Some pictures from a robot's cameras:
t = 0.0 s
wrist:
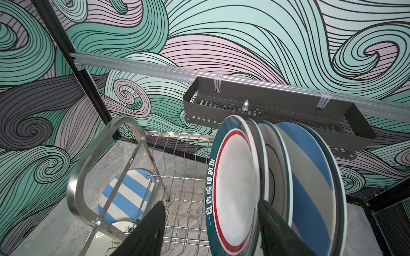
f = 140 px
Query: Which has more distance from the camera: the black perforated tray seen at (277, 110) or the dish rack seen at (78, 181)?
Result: the black perforated tray
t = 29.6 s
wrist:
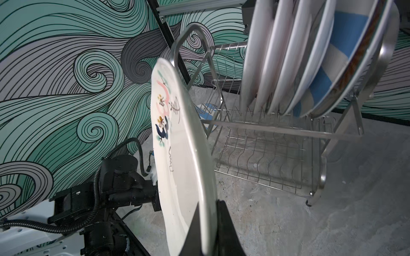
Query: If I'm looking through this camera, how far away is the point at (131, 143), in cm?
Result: 75.7 cm
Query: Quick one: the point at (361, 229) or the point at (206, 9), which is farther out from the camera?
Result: the point at (206, 9)
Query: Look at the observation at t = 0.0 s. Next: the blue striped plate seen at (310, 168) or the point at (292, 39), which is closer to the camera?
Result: the blue striped plate seen at (310, 168)
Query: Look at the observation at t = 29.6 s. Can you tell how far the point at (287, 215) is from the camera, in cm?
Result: 41.4 cm
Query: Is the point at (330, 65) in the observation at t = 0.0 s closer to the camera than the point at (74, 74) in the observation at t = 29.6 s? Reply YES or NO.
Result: YES
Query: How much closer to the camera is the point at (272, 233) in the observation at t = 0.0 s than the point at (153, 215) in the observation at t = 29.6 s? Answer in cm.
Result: 44.4 cm
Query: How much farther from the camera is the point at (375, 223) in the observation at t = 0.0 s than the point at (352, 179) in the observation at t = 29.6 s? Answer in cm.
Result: 9.5 cm
